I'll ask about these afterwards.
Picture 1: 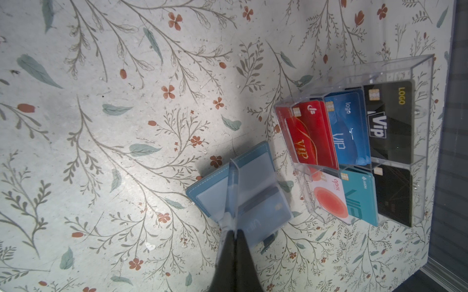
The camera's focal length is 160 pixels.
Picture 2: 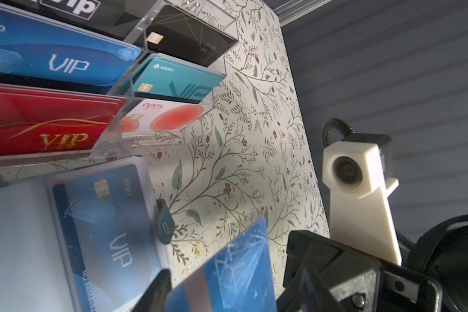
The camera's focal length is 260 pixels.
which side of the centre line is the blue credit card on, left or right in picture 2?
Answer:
left
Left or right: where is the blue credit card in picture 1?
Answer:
right
